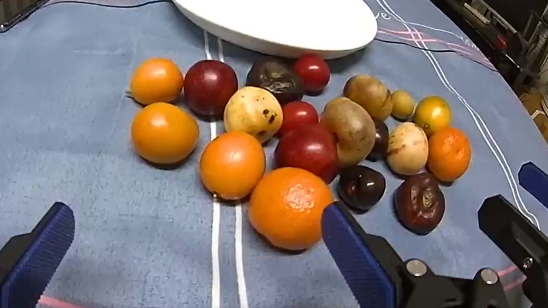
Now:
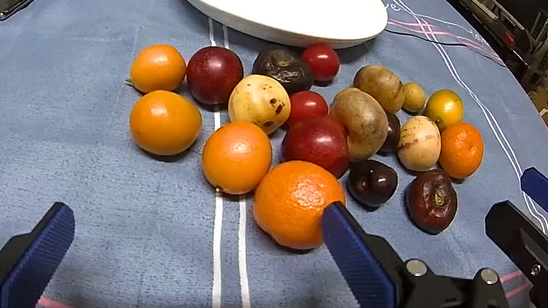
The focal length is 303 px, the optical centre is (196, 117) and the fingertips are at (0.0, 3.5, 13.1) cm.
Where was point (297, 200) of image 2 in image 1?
[289, 203]
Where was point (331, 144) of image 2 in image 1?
[320, 151]
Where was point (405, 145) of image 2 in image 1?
[393, 150]
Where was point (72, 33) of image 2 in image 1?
[72, 45]
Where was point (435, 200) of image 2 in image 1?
[423, 202]
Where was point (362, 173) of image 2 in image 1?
[351, 178]
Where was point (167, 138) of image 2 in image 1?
[166, 147]
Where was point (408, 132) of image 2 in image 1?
[396, 138]
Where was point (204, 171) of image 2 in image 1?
[202, 178]
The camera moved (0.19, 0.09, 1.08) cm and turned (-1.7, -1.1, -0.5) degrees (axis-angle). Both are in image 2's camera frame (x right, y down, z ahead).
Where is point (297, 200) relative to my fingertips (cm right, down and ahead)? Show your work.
In image 1: (289, 203)
Lens distortion: small
With the camera's turn undone = (289, 203) rotated by (1.7, 1.1, 0.5) degrees = (294, 195)
Parallax in y = 195 - 200 = -5 px, too small to triangulate
Depth by eye ~ 12.4 cm
Right of the camera ~ 4.4 cm
Down from the camera ~ 3.6 cm
From the fingertips = (right, down, depth) - fingertips = (4.4, 3.6, 12.4) - (0.0, 3.5, 13.1) = (4.4, 0.1, -0.7) cm
Is that point where the fingertips would close? maybe
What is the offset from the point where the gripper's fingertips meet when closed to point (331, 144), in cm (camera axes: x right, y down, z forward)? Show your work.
In image 1: (320, 151)
Lens distortion: small
With the camera's turn undone = (320, 151) rotated by (1.7, 1.1, 0.5) degrees = (326, 143)
Parallax in x = 326 - 331 = -5 px, too small to triangulate
Depth by eye ~ 14.9 cm
Right of the camera ~ 7.1 cm
Down from the camera ~ 1.4 cm
From the fingertips = (right, down, depth) - fingertips = (7.1, 1.4, 14.9) - (0.0, 3.5, 13.1) = (7.1, -2.1, 1.8) cm
Is that point where the fingertips would close? no
